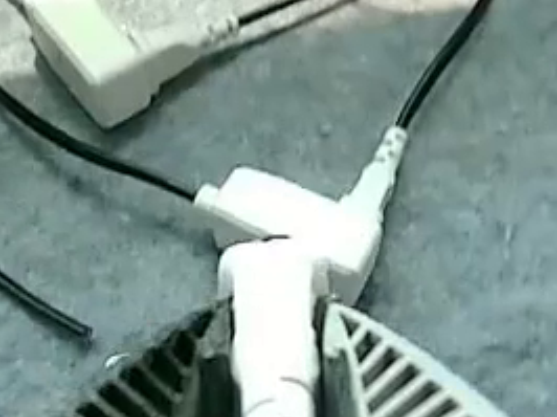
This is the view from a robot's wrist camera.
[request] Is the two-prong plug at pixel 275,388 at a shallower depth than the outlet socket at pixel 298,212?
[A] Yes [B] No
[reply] A
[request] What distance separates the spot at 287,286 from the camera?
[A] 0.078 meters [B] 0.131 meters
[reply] B
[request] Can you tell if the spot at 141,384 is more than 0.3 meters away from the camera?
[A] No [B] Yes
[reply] A
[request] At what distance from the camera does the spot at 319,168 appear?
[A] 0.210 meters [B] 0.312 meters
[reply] B
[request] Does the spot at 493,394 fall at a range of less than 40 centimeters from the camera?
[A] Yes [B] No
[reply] A
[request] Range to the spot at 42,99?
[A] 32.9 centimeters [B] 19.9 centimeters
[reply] A
